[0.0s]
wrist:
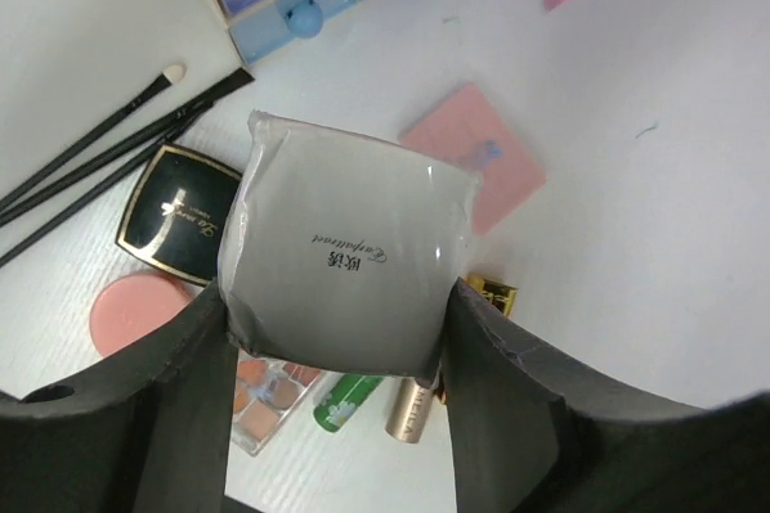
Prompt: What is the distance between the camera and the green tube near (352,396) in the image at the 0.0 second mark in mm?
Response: 309

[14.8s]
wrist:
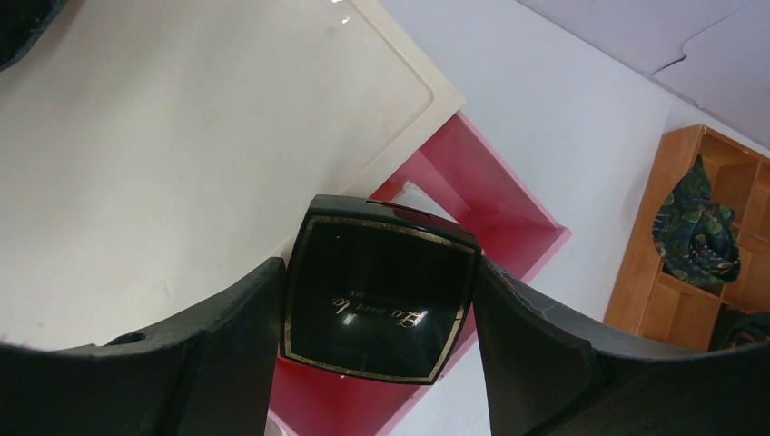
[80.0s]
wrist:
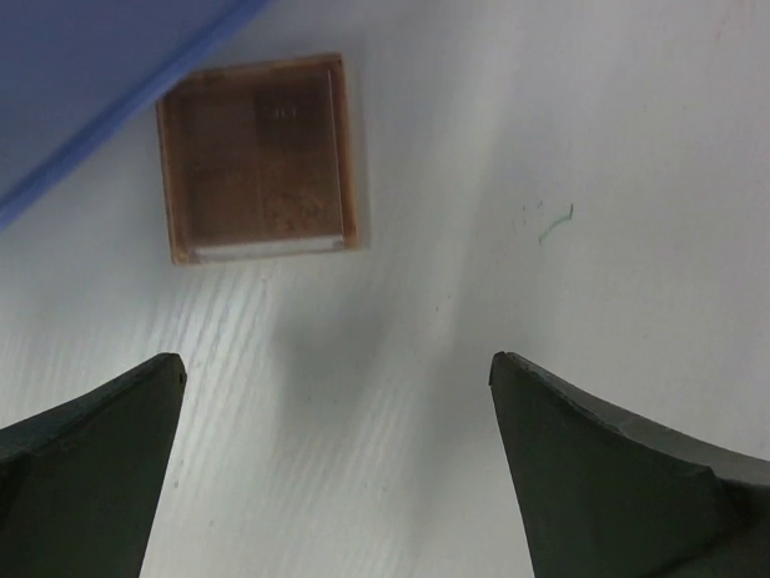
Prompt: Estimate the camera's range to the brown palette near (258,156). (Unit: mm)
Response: 194

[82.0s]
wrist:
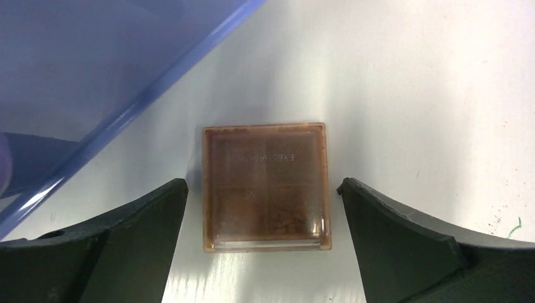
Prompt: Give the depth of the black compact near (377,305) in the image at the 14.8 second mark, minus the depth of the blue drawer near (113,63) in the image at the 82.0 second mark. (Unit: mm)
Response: -32

